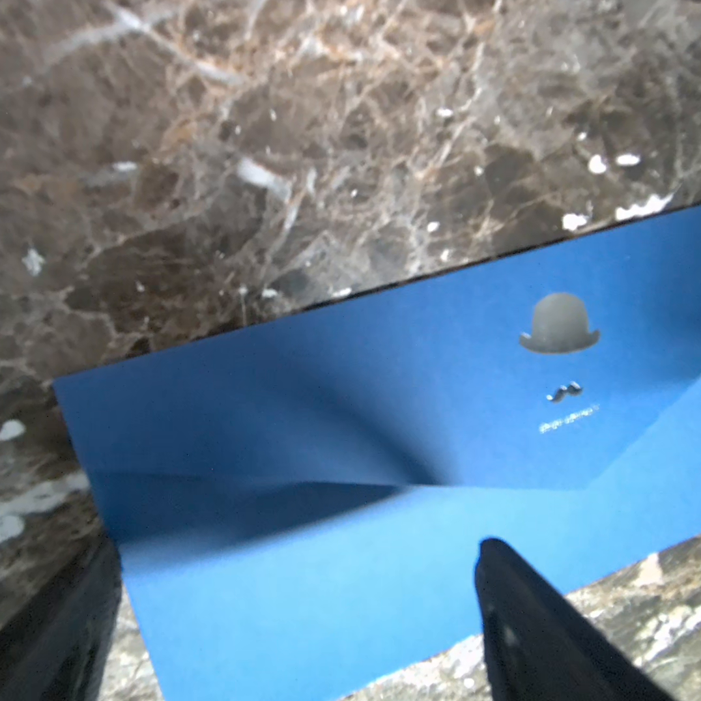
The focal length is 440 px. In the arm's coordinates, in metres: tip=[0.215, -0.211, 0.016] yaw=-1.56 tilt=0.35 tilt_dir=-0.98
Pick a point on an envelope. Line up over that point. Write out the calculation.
Envelope: at (417, 440)
Where the gripper would land: (275, 528)
Offset right in the image ≈ 0.036 m
Offset up in the image ≈ 0.017 m
Image right, in the arm's axes = (cos(yaw), sin(yaw)) = (cos(-1.56), sin(-1.56)) = (0.011, -1.000)
Image up, in the arm's axes = (-sin(yaw), cos(yaw)) = (1.000, 0.011)
Move = offset right · image right + offset up · image up = 0.036 · (0.011, -1.000) + 0.017 · (1.000, 0.011) = (0.017, -0.036) m
Goal = tip + move = (0.215, -0.211) + (0.017, -0.036) = (0.232, -0.247) m
Distance to move = √(0.017² + (-0.036)²) = 0.040 m
Lined up before moving (within 0.02 m)? 0.040 ≥ 0.02, so no
